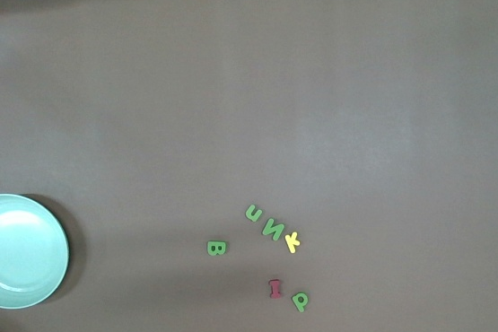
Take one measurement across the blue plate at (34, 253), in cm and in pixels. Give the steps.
Actual size ≈ 17.7 cm
Edges: (34, 201), (34, 304)
Size in pixels = 304 − 201 = 103 px
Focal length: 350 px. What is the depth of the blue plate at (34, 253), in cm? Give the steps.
Depth = focal length × actual size / size in pixels = 350 × 17.7 / 103 = 60.1 cm
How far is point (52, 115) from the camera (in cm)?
56.8
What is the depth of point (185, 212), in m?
0.584
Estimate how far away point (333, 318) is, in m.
0.602
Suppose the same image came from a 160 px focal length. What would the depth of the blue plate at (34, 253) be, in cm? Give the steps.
Depth = focal length × actual size / size in pixels = 160 × 17.7 / 103 = 27.5 cm
